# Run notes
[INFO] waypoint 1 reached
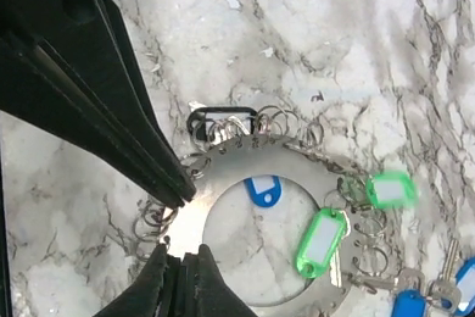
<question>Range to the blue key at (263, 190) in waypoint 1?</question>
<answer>Roughly 12.5 inches.</answer>
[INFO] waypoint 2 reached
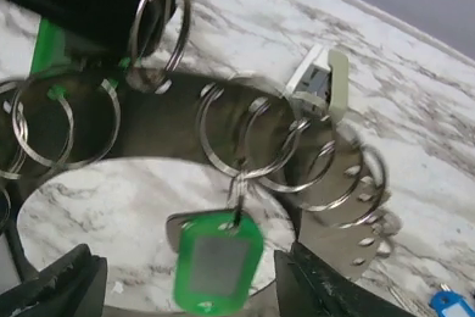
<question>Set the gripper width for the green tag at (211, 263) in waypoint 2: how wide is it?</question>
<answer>Roughly 0.9 inches.</answer>
